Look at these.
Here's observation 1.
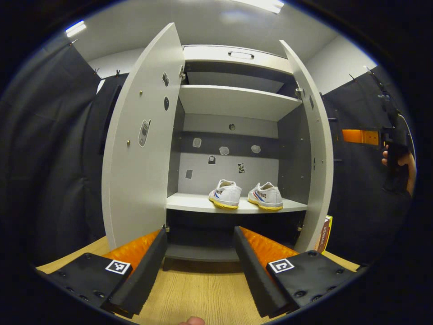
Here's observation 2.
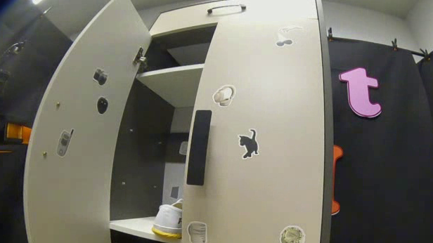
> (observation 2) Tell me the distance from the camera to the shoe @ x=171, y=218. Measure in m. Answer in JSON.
{"result_m": 0.397}
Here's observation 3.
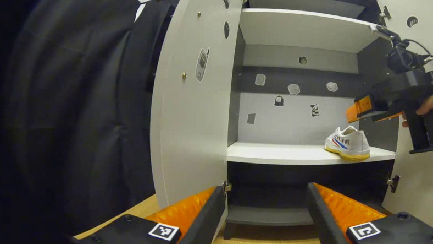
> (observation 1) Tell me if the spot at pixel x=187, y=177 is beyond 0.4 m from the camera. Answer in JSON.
{"result": true}
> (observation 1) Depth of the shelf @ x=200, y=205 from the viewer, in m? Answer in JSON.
{"result_m": 0.422}
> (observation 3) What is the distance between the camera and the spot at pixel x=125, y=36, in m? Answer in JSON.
{"result_m": 0.836}
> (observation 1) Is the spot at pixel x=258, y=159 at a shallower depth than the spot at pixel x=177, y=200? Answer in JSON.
{"result": false}
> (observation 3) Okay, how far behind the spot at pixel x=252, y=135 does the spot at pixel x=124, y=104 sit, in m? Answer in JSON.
{"result_m": 0.189}
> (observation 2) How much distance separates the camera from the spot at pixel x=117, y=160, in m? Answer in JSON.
{"result_m": 0.538}
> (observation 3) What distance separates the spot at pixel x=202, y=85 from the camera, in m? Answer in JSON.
{"result_m": 0.250}
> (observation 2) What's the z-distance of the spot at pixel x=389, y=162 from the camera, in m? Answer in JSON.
{"result_m": 0.628}
